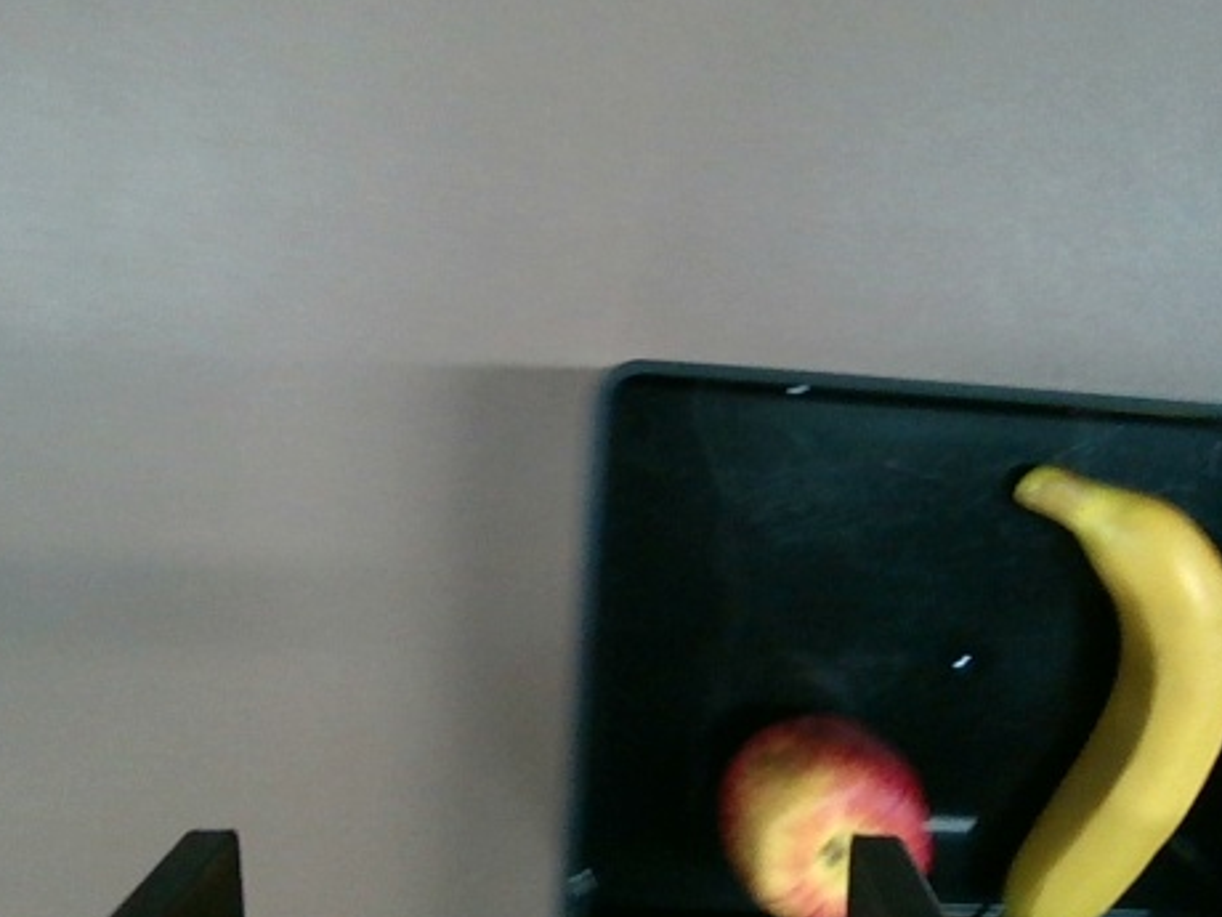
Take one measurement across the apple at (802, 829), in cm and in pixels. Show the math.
Physical size ≈ 7.4 cm
Edge pixels: (735, 876), (903, 759)
Size in the image = √((903 − 735)² + (876 − 759)²) = 205 px
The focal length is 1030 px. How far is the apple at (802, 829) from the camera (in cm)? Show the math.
Depth = focal length × physical size ÷ size in the image = 1030 × 7.4 ÷ 205 = 37.2 cm
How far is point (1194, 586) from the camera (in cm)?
36.9
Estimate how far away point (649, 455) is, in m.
0.389
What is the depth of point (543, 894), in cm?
42.8
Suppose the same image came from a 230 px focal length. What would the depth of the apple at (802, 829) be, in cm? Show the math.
Depth = focal length × physical size ÷ size in the image = 230 × 7.4 ÷ 205 = 8.3 cm
